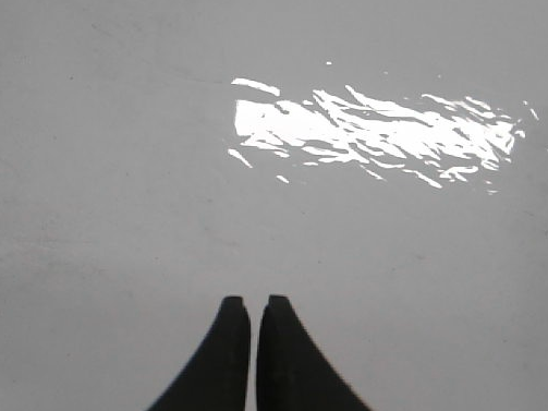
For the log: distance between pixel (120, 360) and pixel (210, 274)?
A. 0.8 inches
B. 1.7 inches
B
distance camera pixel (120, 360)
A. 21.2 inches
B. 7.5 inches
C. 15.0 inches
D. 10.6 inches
B
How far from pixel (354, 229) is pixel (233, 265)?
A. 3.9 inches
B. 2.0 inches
B
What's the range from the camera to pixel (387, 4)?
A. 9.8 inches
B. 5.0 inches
A
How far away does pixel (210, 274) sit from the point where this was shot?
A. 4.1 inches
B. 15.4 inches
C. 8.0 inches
C
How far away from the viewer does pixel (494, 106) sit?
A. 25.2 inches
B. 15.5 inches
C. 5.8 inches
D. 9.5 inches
D
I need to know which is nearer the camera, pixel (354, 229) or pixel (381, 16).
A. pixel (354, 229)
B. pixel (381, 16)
A
